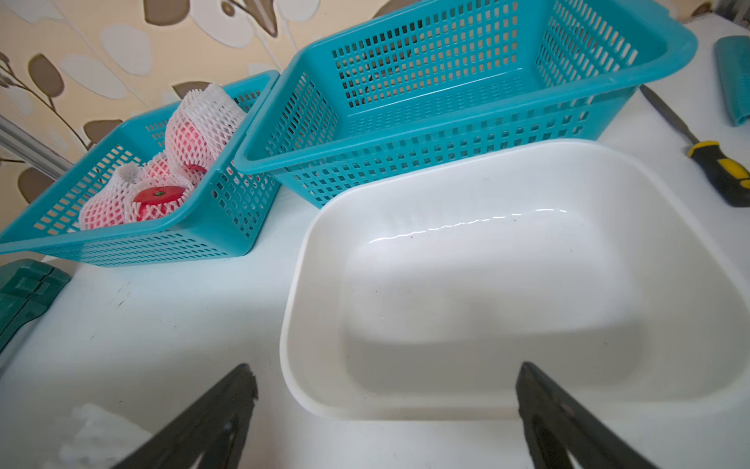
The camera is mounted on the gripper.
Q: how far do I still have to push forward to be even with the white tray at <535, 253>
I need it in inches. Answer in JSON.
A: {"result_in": 4.9}
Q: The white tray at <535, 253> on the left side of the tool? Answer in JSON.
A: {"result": false}
